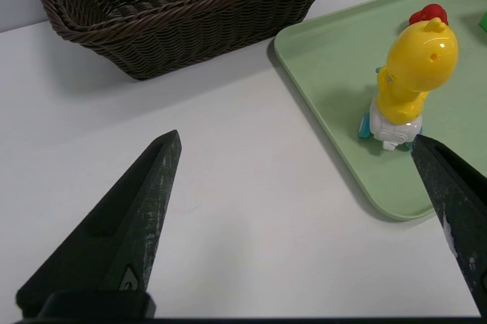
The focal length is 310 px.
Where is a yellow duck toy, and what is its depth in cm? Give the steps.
Position in the image: (417, 71)
Endpoints: (378, 139), (441, 21)
Size in pixels = √((441 - 378)² + (139 - 21)²) = 134 px
Real size ≈ 11.0 cm
Distance from the camera = focal length · real size / size in pixels = 310 · 11.0 / 134 = 25.4 cm
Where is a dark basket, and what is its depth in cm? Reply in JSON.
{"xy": [158, 22], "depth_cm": 27.2}
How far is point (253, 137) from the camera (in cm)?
32.1
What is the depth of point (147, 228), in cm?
8.6
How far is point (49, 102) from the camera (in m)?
0.348
